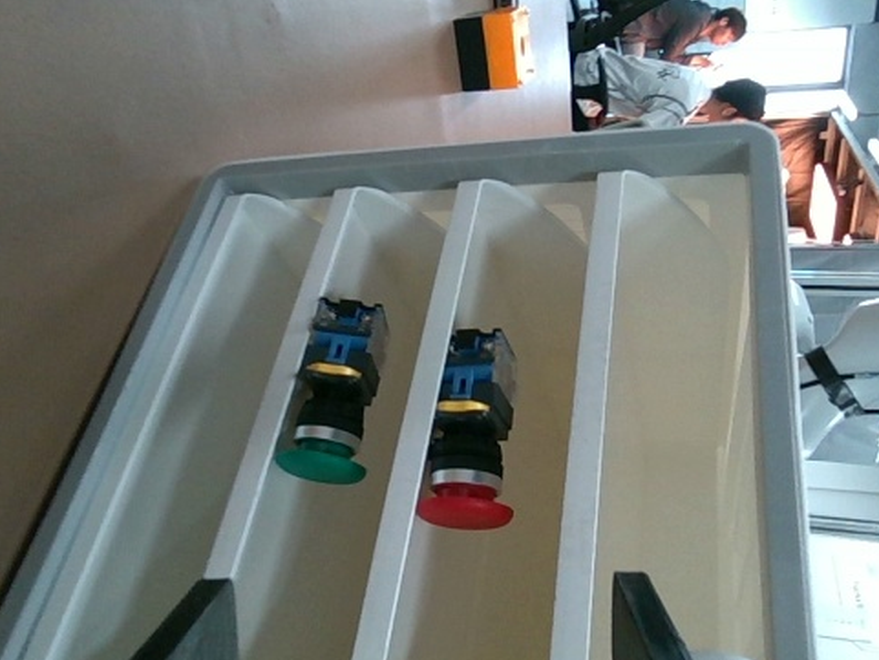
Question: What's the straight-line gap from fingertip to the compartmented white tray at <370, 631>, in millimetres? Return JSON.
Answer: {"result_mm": 84}

